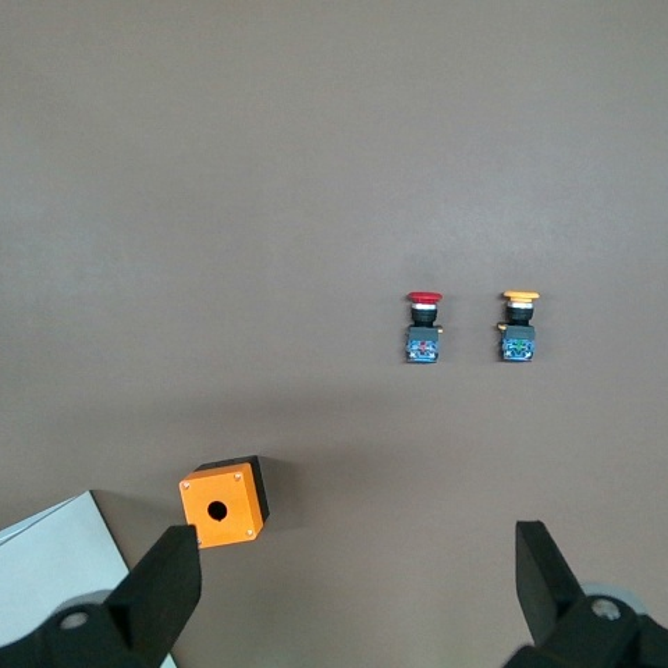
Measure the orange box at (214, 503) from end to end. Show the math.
Physical size ≈ 8.6 cm
Edges: (185, 510), (264, 494)
Size in pixels = √((264 − 185)² + (510 − 494)²) = 81 px
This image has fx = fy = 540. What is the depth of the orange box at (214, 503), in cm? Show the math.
Distance = focal length × physical size / size in pixels = 540 × 8.6 / 81 = 57.3 cm
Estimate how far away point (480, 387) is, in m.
0.627
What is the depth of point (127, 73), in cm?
60.6
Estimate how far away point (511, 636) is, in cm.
65.3
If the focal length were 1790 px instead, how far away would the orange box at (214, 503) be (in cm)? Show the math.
Distance = focal length × physical size / size in pixels = 1790 × 8.6 / 81 = 190.0 cm
